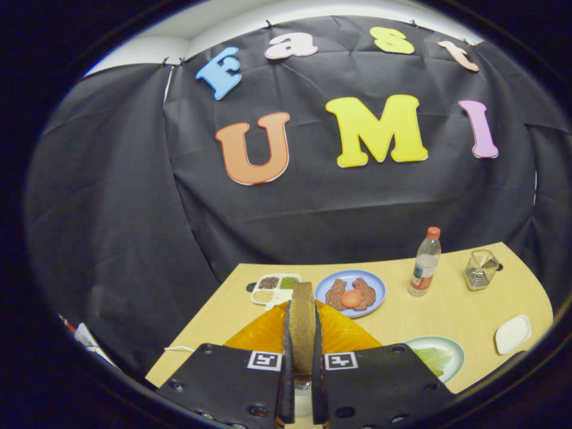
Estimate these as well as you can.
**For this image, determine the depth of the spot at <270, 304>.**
~51.1 cm

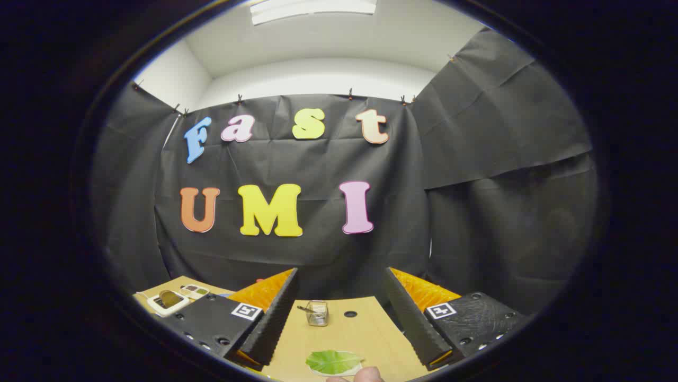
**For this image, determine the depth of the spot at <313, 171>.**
~91.2 cm

